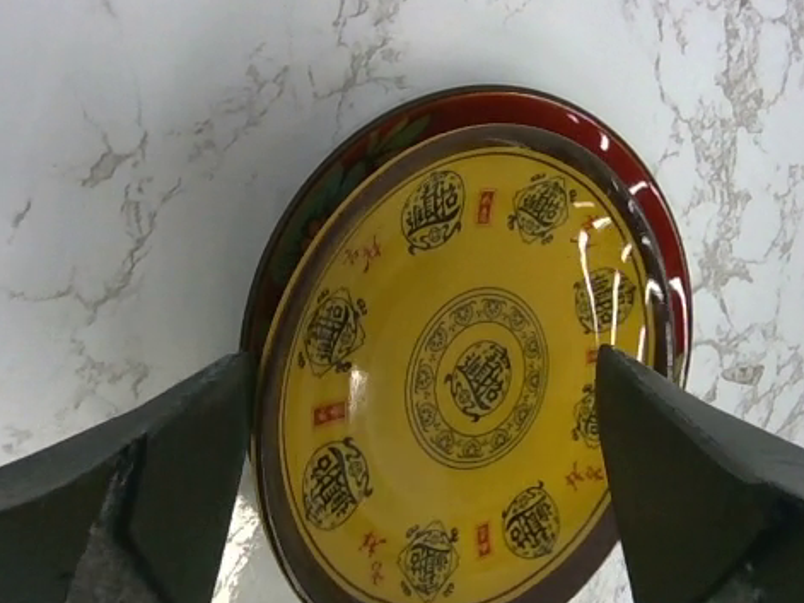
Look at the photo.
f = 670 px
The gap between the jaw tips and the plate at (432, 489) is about 61 millimeters.
